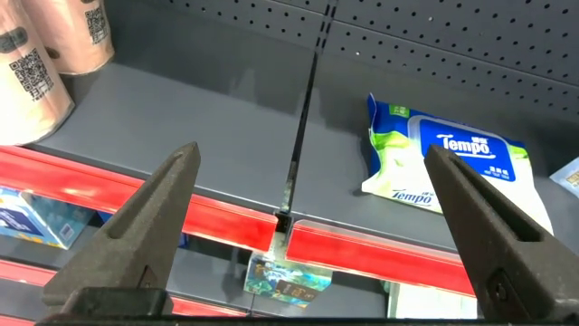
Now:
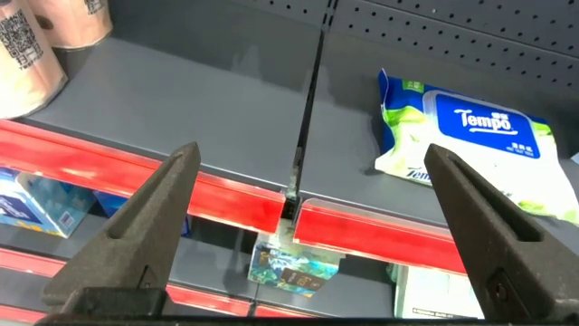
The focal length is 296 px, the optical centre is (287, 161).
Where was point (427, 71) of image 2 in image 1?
[414, 94]
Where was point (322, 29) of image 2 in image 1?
[316, 51]
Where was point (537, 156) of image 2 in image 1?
[513, 179]
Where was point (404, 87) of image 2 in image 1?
[391, 112]
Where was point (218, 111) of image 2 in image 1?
[215, 135]
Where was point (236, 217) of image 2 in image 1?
[230, 236]
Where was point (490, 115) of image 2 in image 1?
[470, 139]
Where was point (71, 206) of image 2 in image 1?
[72, 219]
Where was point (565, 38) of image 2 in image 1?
[545, 63]
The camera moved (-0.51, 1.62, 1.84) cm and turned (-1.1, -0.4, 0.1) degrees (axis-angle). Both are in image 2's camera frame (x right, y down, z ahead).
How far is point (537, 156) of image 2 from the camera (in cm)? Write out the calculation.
In image 1: (513, 179)
Lens distortion: small
With the camera's turn undone = (513, 179) rotated by (1.1, 0.4, -0.1) degrees = (516, 173)
Parallax in x = 516 - 537 = -21 px
Pixels from centre = 516 - 287 = 229 px
Depth = (focal length · move right - pixels from centre · move ahead) / parallax = (296 · (-0.51) - 229 · 1.84) / (-21) = (-150.96 - 421.36) / (-21) = -572.32 / (-21) = 27.3 cm
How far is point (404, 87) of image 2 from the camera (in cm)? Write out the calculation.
In image 1: (391, 112)
Lens distortion: small
With the camera's turn undone = (391, 112) rotated by (1.1, 0.4, -0.1) degrees = (394, 106)
Parallax in y = 106 - 87 = 19 px
Pixels from centre = 106 - 161 = -55 px
Depth = (focal length · move down - pixels from centre · move ahead) / parallax = (296 · 1.62 - (-55) · 1.84) / 19 = (479.52 - (-101.2)) / 19 = 580.72 / 19 = 30.6 cm
